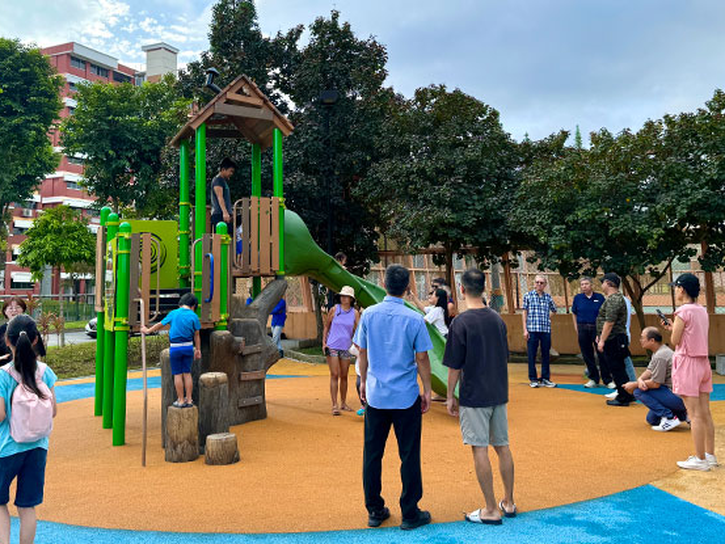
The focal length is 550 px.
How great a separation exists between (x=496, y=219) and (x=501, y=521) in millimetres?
9733

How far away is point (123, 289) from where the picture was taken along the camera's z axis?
20.0 feet

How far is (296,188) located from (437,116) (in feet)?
12.9

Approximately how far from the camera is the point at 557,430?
6.36 meters

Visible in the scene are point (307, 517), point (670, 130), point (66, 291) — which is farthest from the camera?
point (66, 291)

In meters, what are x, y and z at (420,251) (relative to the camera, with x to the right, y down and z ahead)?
(1.50, -0.54, 14.23)

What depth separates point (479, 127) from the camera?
13.4 m

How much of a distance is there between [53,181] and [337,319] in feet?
173

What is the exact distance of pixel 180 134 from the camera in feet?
24.9

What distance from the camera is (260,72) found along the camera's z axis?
15.7m

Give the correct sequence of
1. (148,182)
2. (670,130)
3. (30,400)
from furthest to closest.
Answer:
(148,182) → (670,130) → (30,400)

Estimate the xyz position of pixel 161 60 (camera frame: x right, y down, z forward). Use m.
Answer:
(-22.57, -23.79, 62.89)

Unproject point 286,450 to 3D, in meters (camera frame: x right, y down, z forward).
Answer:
(-0.79, 1.86, 5.77)

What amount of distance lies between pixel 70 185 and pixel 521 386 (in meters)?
51.7

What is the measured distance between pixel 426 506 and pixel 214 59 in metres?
15.4

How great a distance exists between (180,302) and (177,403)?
1.15 meters

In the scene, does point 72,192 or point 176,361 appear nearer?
point 176,361

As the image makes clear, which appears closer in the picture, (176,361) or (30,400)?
(30,400)

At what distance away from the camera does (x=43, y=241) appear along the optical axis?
92.1ft

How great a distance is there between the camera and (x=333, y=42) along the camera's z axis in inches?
601

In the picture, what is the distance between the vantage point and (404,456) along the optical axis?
363cm

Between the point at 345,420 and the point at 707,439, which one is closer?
the point at 707,439

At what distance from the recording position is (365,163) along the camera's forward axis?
48.5ft
